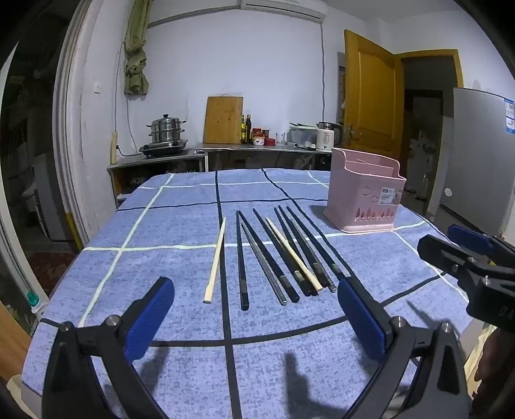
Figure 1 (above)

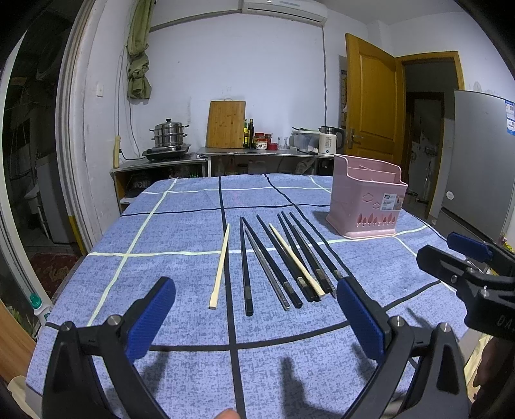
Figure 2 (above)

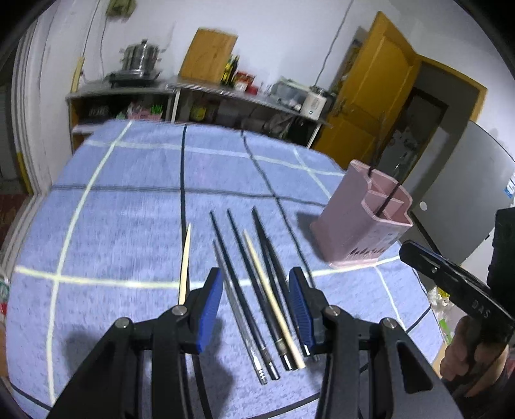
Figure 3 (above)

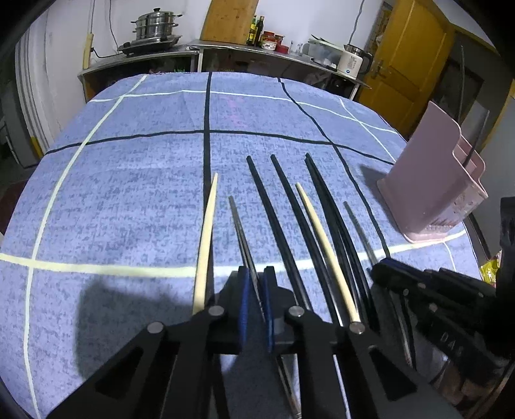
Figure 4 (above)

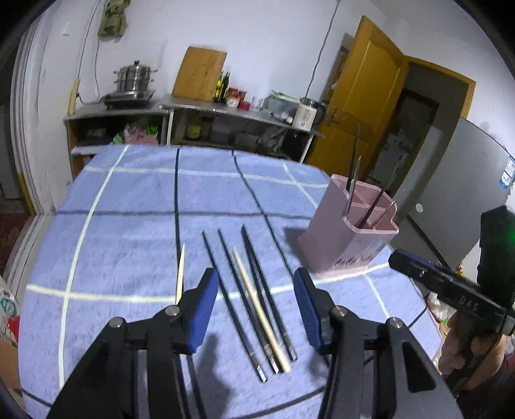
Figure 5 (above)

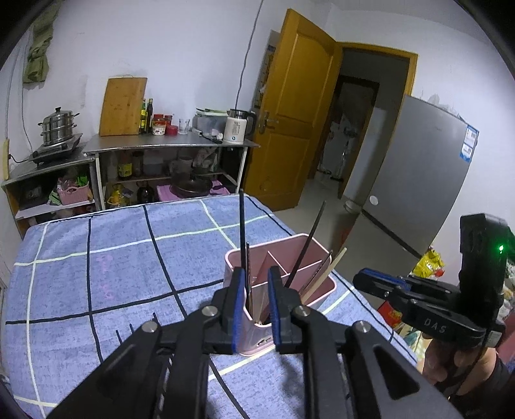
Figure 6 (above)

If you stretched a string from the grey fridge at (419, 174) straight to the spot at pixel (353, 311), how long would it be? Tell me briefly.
It comes to 2.9 ft.
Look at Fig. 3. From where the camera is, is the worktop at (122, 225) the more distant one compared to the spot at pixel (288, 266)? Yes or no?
no
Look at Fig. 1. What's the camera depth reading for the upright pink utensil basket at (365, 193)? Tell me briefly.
Roughly 1.0 ft.
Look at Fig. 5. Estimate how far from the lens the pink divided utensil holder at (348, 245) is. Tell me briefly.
Its depth is about 0.9 ft.
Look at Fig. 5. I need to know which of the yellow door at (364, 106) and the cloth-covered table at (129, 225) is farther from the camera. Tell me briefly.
Probably the yellow door.
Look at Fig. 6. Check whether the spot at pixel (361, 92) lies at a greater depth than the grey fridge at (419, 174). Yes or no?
yes
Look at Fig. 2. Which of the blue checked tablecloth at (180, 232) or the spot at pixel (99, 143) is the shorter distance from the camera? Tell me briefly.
The blue checked tablecloth at (180, 232), I think.
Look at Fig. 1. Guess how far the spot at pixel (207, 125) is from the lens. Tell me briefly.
It's roughly 5.0 ft from the lens.
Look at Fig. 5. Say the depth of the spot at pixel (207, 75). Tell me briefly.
It's roughly 3.8 ft from the lens.
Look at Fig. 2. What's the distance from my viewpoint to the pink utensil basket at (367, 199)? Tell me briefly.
I'd estimate 1.0 ft.
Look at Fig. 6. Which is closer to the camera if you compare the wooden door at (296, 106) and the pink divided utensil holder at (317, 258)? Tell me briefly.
Going with the pink divided utensil holder.
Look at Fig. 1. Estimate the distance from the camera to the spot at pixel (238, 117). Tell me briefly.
Approximately 5.0 ft.
